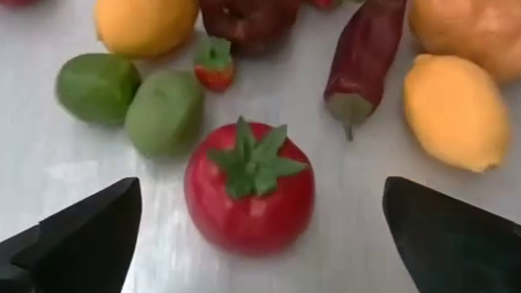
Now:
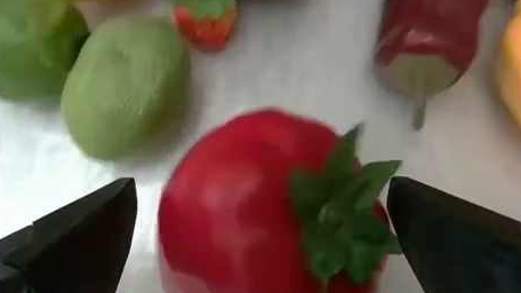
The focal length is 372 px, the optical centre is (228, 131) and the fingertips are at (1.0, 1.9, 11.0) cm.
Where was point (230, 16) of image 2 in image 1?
[229, 70]
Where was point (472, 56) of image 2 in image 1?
[381, 96]
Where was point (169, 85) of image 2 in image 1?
[192, 112]
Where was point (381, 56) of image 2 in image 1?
[326, 95]
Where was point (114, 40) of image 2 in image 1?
[157, 85]
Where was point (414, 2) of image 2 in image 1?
[345, 61]
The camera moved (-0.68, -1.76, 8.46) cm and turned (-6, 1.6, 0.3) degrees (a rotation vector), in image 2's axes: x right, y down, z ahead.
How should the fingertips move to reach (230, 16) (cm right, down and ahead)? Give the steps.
Match in image 1: (229, 70)
Lens distortion: small
Without the rotation = (229, 70) rotated by (6, -1.6, -0.3) degrees = (218, 29)
Disparity in y = 29 − 16 = 13 px
Pixels from centre = 29 − 131 = -102 px
Depth = (focal length × move down − pixels from centre × move ahead) / disparity = (372 × (-1.76) − (-102) × 8.46) / 13 = (-654.72 − (-862.92)) / 13 = 208.2 / 13 = 16.0 cm
Right of the camera = (x − centre x) × depth / focal length = (230 − 228) × 16.0 / 372 = 0.1 cm
Down from the camera = (y − centre y) × depth / focal length = (16 − 131) × 16.0 / 372 = -4.9 cm
From the fingertips = (right, down, depth) − fingertips = (0.1, -4.9, 16.0) − (1.0, 1.9, 11.0) = (-0.9, -6.8, 5.0) cm
Between the fingers? no
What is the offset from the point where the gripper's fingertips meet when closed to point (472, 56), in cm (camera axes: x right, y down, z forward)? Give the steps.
Match in image 1: (381, 96)
Lens distortion: small
Without the rotation = (381, 96) rotated by (6, -1.6, -0.3) degrees = (371, 56)
Disparity in x = 371 − 472 = -101 px
Pixels from centre = 371 − 228 = 143 px
Depth = (focal length × move right − pixels from centre × move ahead) / disparity = (372 × (-0.68) − 143 × 8.46) / (-101) = (-252.96 − 1209.78) / (-101) = -1462.74 / (-101) = 14.5 cm
Right of the camera = (x − centre x) × depth / focal length = (472 − 228) × 14.5 / 372 = 9.5 cm
Down from the camera = (y − centre y) × depth / focal length = (56 − 131) × 14.5 / 372 = -2.9 cm
From the fingertips = (right, down, depth) − fingertips = (9.5, -2.9, 14.5) − (1.0, 1.9, 11.0) = (8.5, -4.8, 3.5) cm
Between the fingers? no
